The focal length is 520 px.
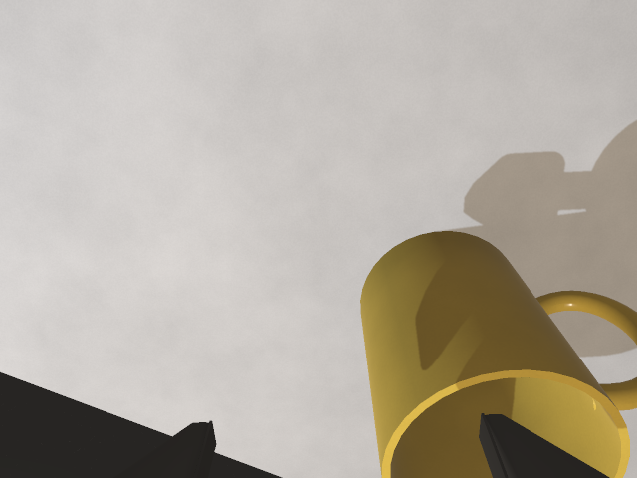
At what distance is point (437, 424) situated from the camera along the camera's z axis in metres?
0.26

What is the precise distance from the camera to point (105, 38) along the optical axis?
230 mm

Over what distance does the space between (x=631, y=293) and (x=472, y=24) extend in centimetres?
17.1

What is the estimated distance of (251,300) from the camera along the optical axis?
28.5 cm

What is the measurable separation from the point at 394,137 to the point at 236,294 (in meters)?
0.12

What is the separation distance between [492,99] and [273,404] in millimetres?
213

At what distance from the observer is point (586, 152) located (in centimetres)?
25.0

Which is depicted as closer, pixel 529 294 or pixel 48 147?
pixel 529 294

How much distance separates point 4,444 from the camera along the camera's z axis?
2.029ft

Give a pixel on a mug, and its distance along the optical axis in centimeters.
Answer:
(476,334), 18.5 centimeters

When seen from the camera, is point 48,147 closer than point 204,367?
Yes

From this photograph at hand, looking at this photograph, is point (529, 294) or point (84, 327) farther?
point (84, 327)

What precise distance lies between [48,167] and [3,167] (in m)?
0.02

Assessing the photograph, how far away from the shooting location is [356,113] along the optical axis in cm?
24.3

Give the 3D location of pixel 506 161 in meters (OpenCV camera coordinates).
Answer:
(0.092, -0.038, 0.252)

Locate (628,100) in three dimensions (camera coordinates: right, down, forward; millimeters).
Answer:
(144, -65, 240)

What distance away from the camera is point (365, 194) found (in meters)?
0.26

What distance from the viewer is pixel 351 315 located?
289 mm
